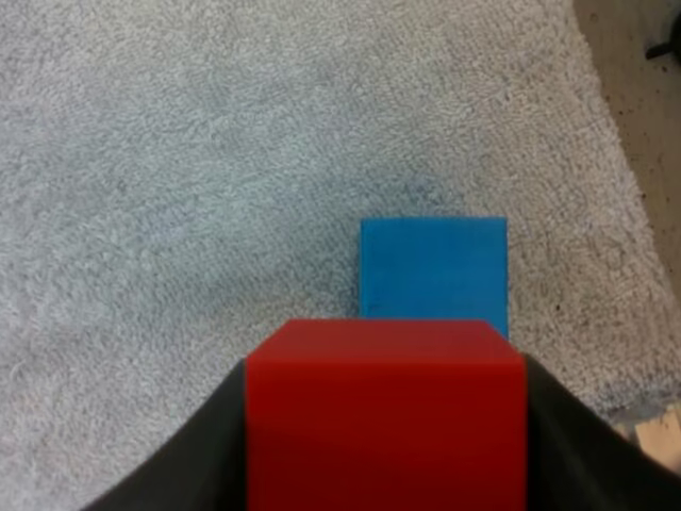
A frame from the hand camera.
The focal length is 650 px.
the red cube at column 384, row 414 depth:
99 mm
pixel column 364, row 82 z-depth:
213 mm
more distant of pixel column 190, row 467 / the blue cube at column 434, row 266:
The blue cube at column 434, row 266
pixel column 136, row 99 distance to camera:
210 mm
range to pixel column 46, row 40:
208 mm
